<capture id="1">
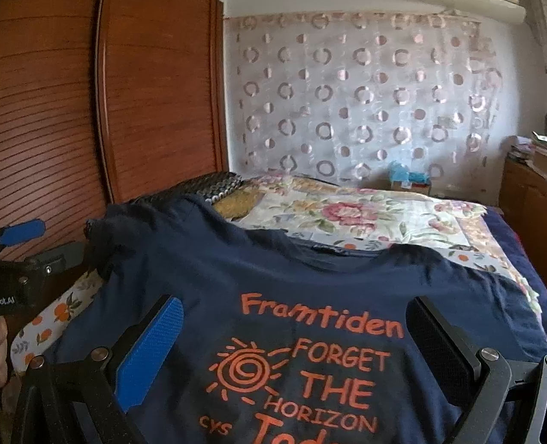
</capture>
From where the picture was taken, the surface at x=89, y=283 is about 336 mm away.
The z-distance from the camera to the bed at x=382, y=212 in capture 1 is 1137 mm.
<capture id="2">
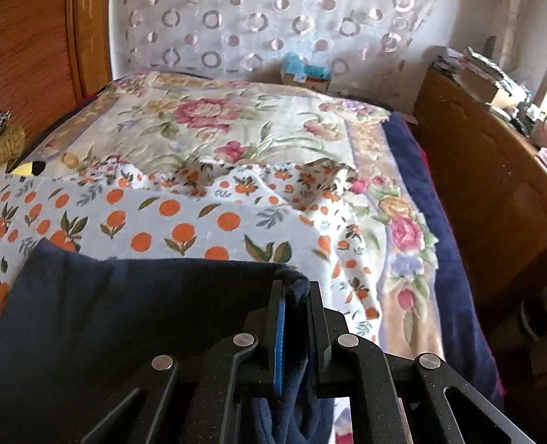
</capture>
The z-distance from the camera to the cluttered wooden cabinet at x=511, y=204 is 794 mm.
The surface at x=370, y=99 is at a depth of 1656 mm.
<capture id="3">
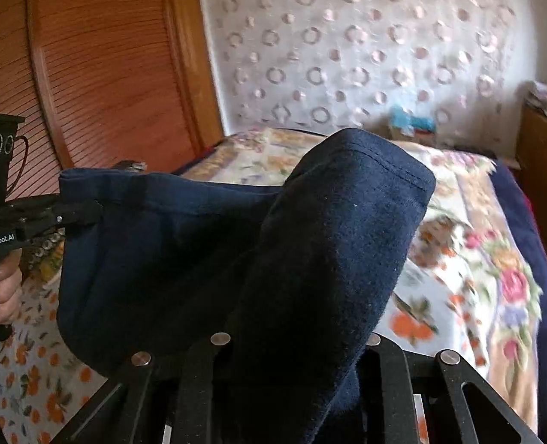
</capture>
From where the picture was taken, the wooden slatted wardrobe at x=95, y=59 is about 665 mm away.
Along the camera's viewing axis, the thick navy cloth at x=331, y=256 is 86 mm out.
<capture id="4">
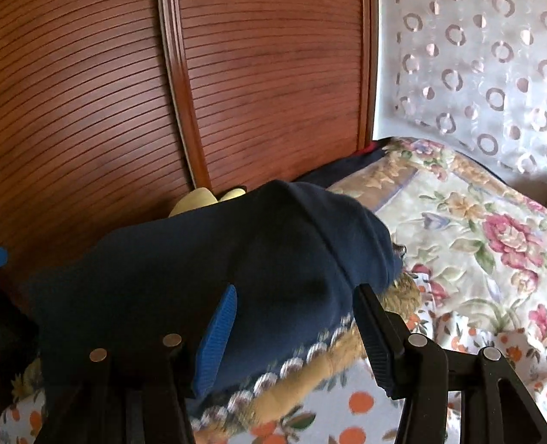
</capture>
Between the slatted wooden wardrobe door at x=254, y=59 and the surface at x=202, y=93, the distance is 162 mm.
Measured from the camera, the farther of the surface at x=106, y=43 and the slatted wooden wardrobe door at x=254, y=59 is the slatted wooden wardrobe door at x=254, y=59.
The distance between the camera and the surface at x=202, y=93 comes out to 545 mm.
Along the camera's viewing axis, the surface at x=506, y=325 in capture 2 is 739 mm out.
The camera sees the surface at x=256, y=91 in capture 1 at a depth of 2019 mm.
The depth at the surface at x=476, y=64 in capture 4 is 626 mm.
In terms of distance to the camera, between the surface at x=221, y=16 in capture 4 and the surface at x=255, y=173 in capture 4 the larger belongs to the surface at x=255, y=173 in capture 4.
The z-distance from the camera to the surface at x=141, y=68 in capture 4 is 432 mm.
